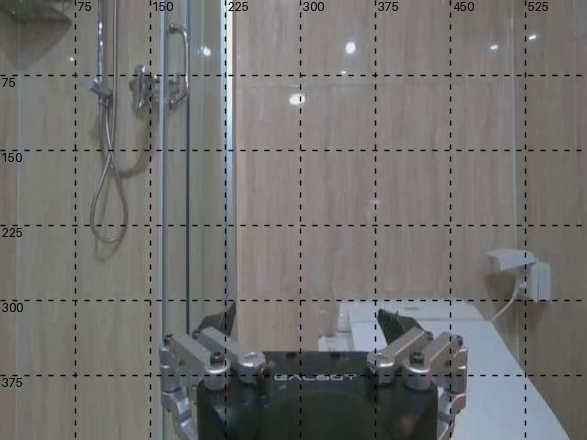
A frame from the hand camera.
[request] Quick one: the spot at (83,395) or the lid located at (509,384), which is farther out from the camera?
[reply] The spot at (83,395)
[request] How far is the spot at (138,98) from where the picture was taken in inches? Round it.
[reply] Around 40 inches
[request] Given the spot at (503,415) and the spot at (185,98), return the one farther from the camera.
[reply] The spot at (185,98)
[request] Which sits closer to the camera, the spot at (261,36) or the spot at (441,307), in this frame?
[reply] The spot at (441,307)
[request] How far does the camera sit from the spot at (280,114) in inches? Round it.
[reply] Around 43 inches
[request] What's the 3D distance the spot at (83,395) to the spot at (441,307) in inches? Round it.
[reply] Around 47 inches
